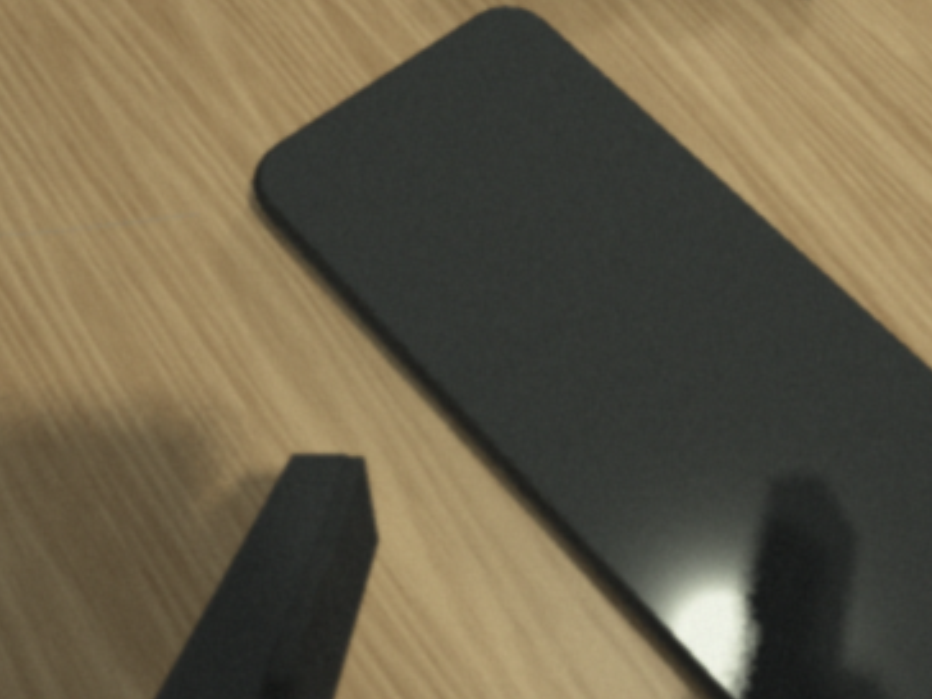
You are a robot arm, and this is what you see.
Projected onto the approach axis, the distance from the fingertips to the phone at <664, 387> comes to four centimetres.
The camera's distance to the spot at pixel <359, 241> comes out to fourteen centimetres.
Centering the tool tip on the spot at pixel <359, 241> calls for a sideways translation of five centimetres left.
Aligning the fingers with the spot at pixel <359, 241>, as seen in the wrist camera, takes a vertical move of one centimetre up.
